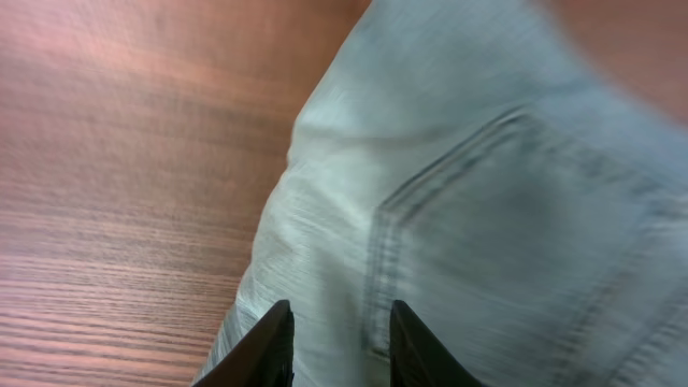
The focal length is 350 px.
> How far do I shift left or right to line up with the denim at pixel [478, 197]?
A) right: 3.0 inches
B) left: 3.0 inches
A)
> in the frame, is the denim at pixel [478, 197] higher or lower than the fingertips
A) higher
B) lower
A)
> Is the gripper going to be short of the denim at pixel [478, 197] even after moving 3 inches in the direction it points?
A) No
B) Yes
B)
